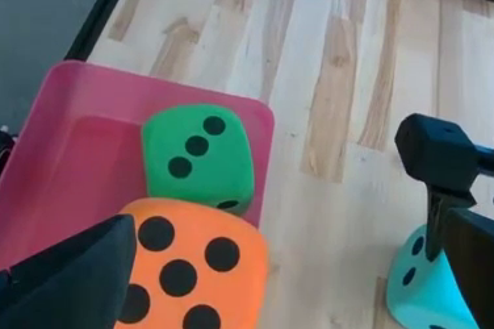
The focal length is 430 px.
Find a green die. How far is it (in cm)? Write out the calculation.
Pixel: (199, 158)
Opposite edges: (143, 159), (251, 159)
Span in pixels = 251 - 143 = 108 px
Actual span ~ 7.8 cm
Depth = focal length * actual span / span in pixels = 430 * 7.8 / 108 = 31.1 cm
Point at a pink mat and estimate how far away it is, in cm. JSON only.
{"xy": [58, 158], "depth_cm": 37.4}
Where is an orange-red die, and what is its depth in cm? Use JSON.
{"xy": [185, 295], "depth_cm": 19.4}
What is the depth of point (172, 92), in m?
0.370
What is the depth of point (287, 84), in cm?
45.5
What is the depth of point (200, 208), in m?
0.215
